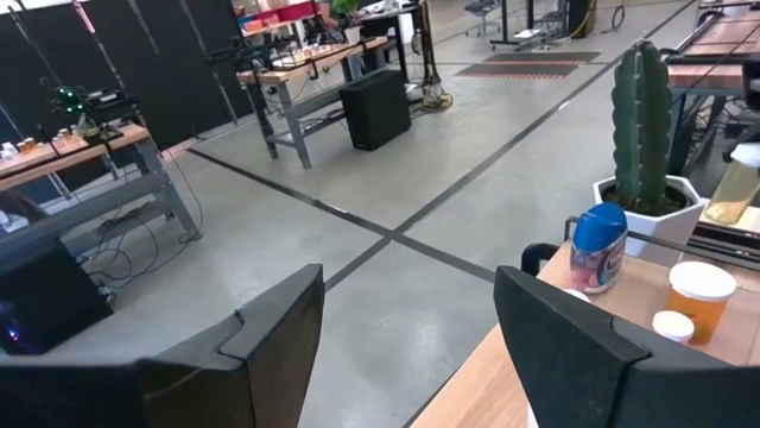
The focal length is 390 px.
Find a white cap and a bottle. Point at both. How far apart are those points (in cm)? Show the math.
White cap: pixel (703, 283), depth ≈ 33.1 cm
Bottle: pixel (600, 233), depth ≈ 38.9 cm
Gap across the image ≈ 7.2 cm
Depth gap = 38.9 - 33.1 = 5.8 cm
Total distance = √(gap across the image² + depth gap²) = √(7.2² + 5.8²) = 9.2 cm
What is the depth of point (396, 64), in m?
4.114
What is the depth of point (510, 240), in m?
2.036
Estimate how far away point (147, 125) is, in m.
4.155
